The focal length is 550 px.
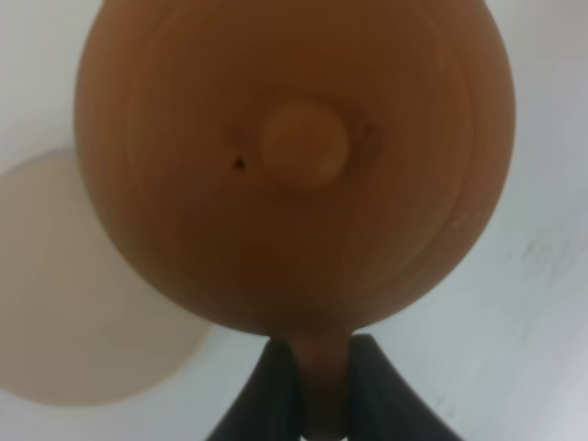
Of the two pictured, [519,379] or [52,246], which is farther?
[519,379]

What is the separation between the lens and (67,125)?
22.1 centimetres

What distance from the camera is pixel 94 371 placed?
23.9 cm

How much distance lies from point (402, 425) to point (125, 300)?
0.585ft

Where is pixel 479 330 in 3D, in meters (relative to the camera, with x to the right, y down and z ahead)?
(0.097, 0.055, 0.289)

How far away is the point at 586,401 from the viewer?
31.7 cm

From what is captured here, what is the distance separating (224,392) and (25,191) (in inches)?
4.85

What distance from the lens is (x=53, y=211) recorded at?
22.4 cm

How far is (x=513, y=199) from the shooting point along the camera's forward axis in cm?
27.8

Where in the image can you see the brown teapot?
(294, 175)

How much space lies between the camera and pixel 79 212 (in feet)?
0.741

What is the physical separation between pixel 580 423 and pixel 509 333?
8.0cm

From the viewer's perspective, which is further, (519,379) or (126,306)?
(519,379)

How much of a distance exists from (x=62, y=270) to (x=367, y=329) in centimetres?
14.2

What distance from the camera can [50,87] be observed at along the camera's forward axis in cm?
21.6

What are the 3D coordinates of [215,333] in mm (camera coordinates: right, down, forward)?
(-35, 50, 250)

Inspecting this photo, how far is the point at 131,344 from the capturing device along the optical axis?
241 mm
